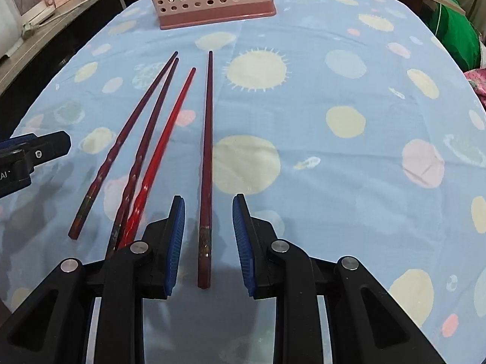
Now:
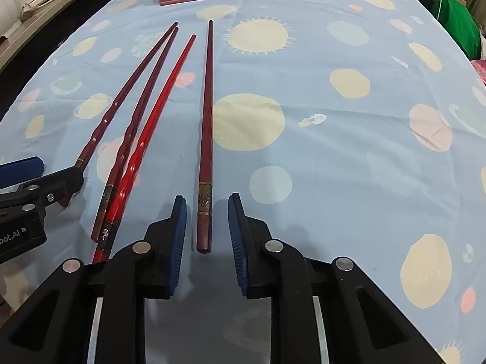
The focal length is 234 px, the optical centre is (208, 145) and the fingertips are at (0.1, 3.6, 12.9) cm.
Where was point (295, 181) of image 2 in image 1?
[287, 224]
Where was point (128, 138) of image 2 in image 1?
[132, 178]
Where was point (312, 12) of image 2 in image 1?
[310, 41]
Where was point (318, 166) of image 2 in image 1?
[310, 210]
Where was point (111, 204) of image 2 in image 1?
[119, 242]
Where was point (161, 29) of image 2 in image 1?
[162, 58]
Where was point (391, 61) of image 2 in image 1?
[387, 92]
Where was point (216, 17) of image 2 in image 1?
[216, 47]
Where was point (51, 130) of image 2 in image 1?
[56, 162]
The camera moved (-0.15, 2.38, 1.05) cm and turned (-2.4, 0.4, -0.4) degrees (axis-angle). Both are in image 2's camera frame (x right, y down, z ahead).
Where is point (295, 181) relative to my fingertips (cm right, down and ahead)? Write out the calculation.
In image 1: (287, 224)
Lens distortion: too large to triangulate
Depth by eye: about 12.7 cm
Right of the camera: about 5.0 cm
Down from the camera: about 2.0 cm
Offset = (right, down, depth) - fingertips = (5.0, 2.0, 12.7) - (0.1, 3.6, 12.9) = (4.9, -1.6, -0.2) cm
Would the fingertips close on that exact spot? maybe
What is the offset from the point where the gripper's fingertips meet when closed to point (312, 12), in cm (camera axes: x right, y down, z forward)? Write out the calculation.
In image 1: (310, 41)
Lens distortion: too large to triangulate
Depth by eye: about 22.2 cm
Right of the camera: about 12.2 cm
Down from the camera: about -15.6 cm
Offset = (right, down, depth) - fingertips = (12.2, -15.6, 22.2) - (0.1, 3.6, 12.9) = (12.1, -19.2, 9.3) cm
Would the fingertips close on that exact spot? no
